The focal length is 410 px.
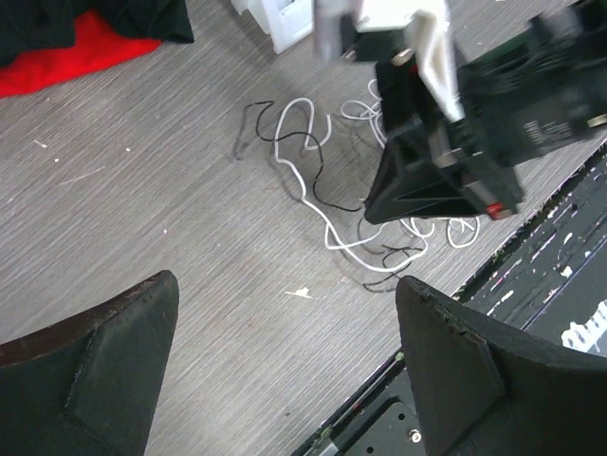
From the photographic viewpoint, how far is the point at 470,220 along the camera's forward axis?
391 millimetres

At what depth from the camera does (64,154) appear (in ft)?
1.06

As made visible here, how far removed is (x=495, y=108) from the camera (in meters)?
0.19

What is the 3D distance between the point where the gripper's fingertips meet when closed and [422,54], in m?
0.10

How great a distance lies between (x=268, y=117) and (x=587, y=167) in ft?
1.07

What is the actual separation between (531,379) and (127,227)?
1.062ft

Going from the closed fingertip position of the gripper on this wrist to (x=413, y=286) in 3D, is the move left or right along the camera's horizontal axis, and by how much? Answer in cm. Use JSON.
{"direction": "right", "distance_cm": 4.1}

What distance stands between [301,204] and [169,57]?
0.17 m

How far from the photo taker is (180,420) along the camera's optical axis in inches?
13.35

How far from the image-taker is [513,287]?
397 millimetres

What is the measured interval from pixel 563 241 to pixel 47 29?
470 millimetres

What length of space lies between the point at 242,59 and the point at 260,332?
9.25 inches

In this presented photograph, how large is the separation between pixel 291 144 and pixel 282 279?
0.12 m

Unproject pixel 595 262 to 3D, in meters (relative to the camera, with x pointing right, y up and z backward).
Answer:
(0.289, -0.034, -0.411)

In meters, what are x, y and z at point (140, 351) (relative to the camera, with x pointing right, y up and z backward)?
(-0.045, -0.034, -0.110)

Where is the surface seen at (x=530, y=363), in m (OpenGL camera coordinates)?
(0.037, -0.022, -0.067)

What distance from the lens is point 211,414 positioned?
344 mm

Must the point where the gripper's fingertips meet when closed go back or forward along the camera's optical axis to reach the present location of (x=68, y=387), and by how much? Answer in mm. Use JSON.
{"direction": "back", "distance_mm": 74}

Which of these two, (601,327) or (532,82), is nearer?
(532,82)

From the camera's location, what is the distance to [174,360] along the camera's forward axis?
33.9cm

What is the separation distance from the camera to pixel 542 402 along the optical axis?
0.205ft

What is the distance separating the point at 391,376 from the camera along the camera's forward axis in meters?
0.38

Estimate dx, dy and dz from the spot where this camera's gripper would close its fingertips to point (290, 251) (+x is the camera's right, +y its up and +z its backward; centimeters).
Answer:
(-0.5, -0.2, -20.9)

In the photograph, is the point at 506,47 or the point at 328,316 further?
the point at 328,316

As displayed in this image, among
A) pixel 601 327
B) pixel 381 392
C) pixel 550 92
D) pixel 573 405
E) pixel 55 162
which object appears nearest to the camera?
pixel 573 405

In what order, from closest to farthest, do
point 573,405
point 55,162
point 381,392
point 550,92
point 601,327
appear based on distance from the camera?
1. point 573,405
2. point 550,92
3. point 55,162
4. point 381,392
5. point 601,327

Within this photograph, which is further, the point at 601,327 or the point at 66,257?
the point at 601,327
